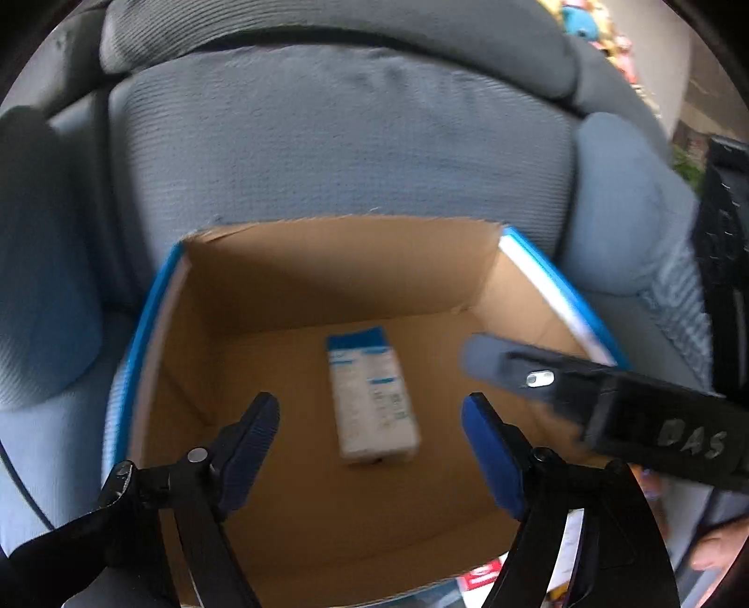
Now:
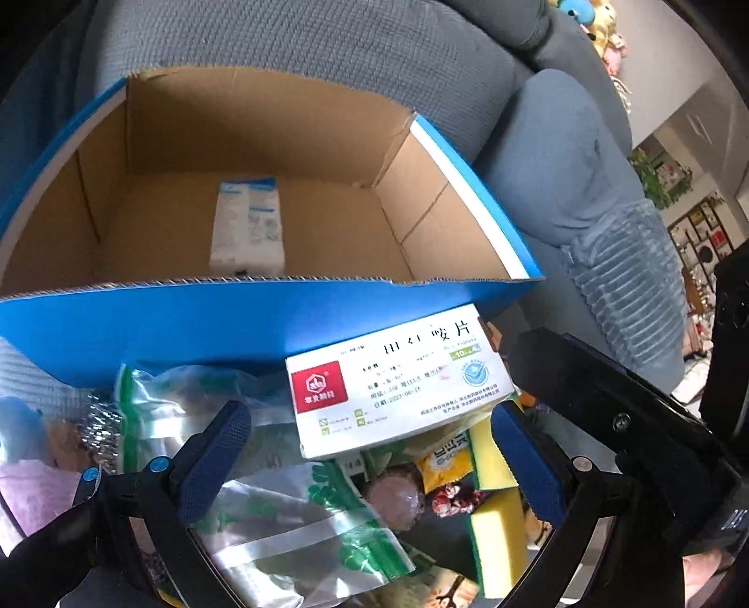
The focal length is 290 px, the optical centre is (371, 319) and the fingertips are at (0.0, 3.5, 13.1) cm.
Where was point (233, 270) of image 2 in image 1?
[369, 460]
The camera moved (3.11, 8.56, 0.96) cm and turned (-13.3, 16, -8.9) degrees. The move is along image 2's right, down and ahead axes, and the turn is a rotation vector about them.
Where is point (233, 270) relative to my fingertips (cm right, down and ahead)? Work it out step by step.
Match in image 1: (369, 460)
Lens distortion: too large to triangulate
Estimated depth: about 19.2 cm
Right of the camera: about -10.1 cm
Down from the camera: about -3.6 cm
From the fingertips = (right, down, depth) - fingertips = (-10.1, -3.6, 19.2) - (0.0, 3.5, 13.1) = (-10.1, -7.1, 6.1) cm
If I closed now, would that point be between the fingertips? no
